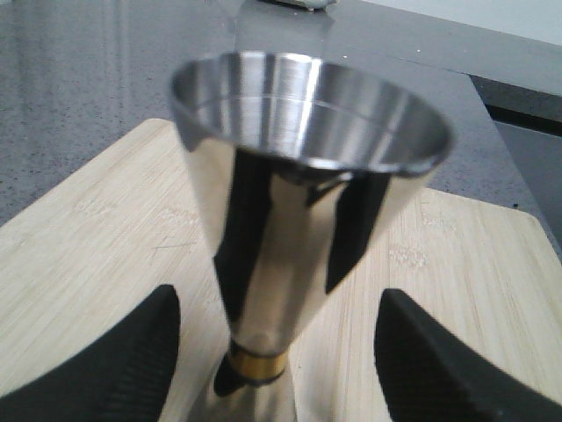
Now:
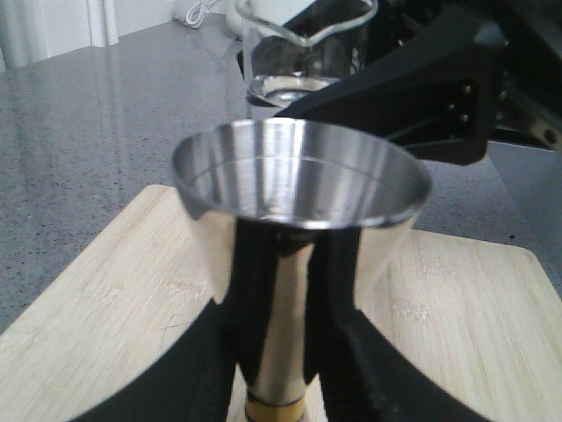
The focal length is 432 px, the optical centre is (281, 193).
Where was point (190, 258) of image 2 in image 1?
[188, 188]
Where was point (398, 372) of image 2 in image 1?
on the gripper
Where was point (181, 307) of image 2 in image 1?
[174, 231]
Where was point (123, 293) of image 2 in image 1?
[116, 212]
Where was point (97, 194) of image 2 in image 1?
[97, 124]
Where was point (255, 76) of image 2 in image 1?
moved
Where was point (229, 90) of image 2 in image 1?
[239, 44]
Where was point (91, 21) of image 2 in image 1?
out of view
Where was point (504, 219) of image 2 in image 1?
[509, 188]
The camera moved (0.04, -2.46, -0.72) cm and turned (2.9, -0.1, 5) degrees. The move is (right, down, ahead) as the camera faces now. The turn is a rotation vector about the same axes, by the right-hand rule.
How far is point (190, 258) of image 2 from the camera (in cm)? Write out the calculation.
Match in image 1: (188, 188)
Lens distortion: small
Corrected for the turn = (188, 188) rotated by (-2.9, 0.1, -5) degrees = (190, 218)
Disparity in y = 218 − 258 = -40 px
Pixels from centre = 218 − 193 = 25 px
Depth = (focal length × move down − pixels from centre × move ahead) ÷ disparity = (432 × (-2.46) − 25 × (-0.72)) ÷ (-40) = (-1062.72 − (-18)) ÷ (-40) = -1044.72 ÷ (-40) = 26.1 cm
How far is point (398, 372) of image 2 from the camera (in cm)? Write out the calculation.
Match in image 1: it moves with the camera, so can't triangulate
Depth by eye ≈ 7.6 cm
